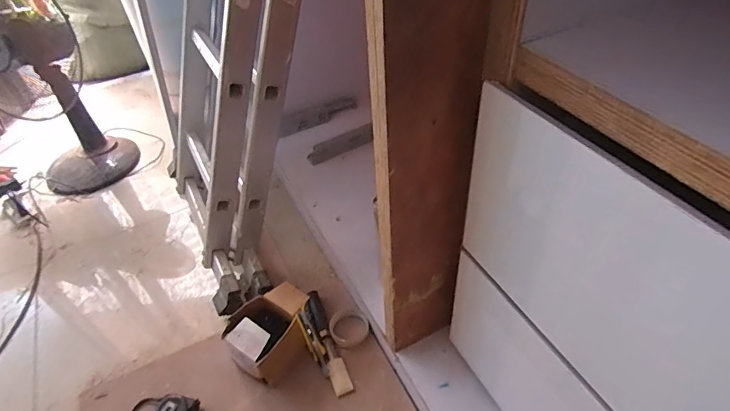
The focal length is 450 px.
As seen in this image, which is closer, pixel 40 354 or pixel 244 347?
pixel 244 347

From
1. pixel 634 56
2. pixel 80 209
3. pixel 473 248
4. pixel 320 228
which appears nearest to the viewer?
pixel 473 248

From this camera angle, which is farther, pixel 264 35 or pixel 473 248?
pixel 264 35

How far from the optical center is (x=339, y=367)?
94.1cm

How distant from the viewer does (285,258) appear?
47.32 inches

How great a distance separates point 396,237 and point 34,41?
132.3 cm

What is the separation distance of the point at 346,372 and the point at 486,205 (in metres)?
0.532

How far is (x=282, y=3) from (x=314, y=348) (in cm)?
69.5

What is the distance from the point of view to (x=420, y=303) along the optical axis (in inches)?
31.69

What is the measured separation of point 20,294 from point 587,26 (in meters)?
1.483

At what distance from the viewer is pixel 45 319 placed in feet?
3.763

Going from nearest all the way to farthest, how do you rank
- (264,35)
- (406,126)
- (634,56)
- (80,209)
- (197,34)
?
1. (406,126)
2. (634,56)
3. (264,35)
4. (197,34)
5. (80,209)

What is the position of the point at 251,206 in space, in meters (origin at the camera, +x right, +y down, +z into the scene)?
(-0.267, 0.003, 1.054)

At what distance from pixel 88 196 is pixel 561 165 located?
1508 mm

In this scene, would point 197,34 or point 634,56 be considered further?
point 197,34

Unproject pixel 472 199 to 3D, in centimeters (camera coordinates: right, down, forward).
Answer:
(14.5, -0.8, 60.8)

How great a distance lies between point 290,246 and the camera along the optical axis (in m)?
1.246

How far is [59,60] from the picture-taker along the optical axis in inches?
54.58

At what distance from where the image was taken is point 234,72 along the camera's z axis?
85.8cm

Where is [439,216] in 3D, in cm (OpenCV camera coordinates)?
(11.1, 1.6, 67.0)

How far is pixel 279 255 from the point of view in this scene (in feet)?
3.948

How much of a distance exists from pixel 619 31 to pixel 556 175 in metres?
0.416

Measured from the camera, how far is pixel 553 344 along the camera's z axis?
0.552 m
